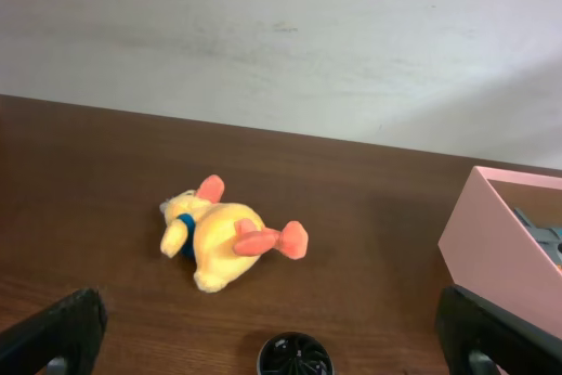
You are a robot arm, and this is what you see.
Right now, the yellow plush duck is 20.9 cm from the gripper tips.
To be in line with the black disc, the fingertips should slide 1.6 cm to the right.
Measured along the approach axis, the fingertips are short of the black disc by 9.4 cm.
